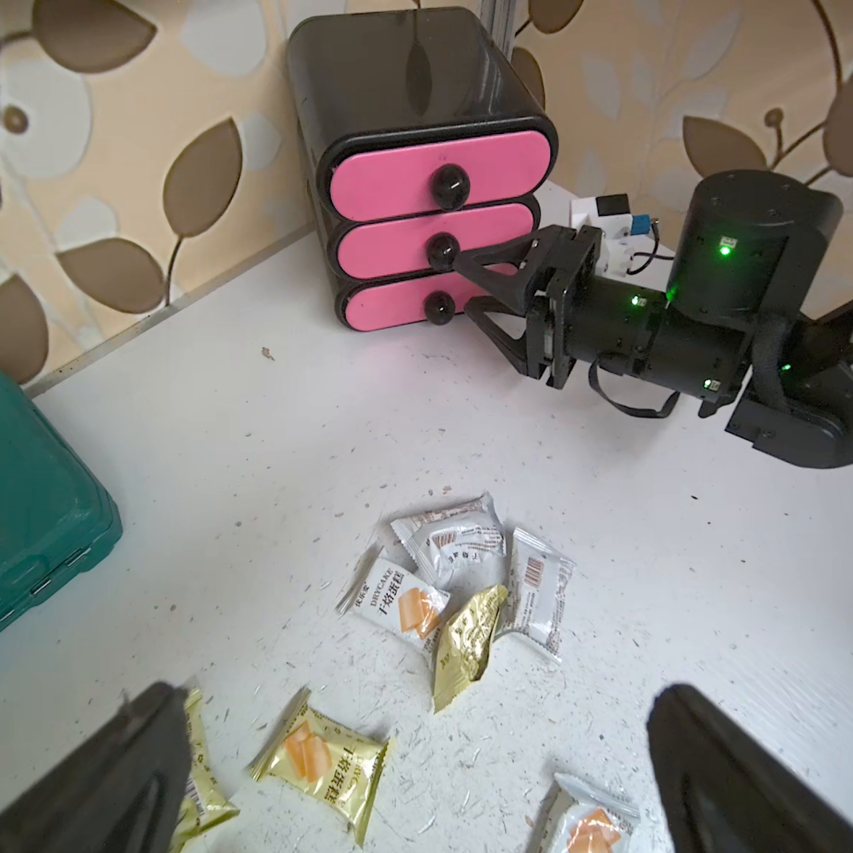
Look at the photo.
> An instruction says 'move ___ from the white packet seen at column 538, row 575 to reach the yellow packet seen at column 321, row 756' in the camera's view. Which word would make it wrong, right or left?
Right
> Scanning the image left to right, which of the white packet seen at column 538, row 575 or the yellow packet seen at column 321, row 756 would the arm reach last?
The white packet
